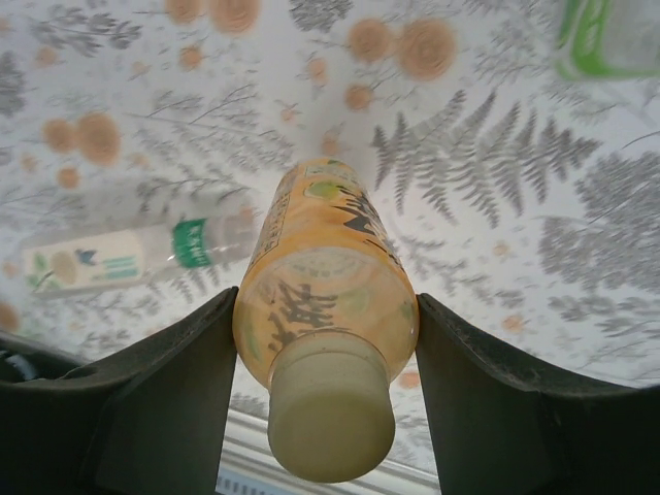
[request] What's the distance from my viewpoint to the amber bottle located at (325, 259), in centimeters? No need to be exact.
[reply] 12 centimeters
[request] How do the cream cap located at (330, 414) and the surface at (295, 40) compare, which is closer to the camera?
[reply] the cream cap located at (330, 414)
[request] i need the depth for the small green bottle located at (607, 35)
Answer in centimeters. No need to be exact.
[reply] 26 centimeters
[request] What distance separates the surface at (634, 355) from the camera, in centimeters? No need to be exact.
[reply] 32 centimeters
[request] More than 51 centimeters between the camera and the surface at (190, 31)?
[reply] no
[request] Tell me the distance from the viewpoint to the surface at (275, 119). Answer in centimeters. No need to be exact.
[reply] 32 centimeters
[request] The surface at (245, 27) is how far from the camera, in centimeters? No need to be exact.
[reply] 31 centimeters
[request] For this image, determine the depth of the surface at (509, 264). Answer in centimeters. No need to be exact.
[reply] 32 centimeters
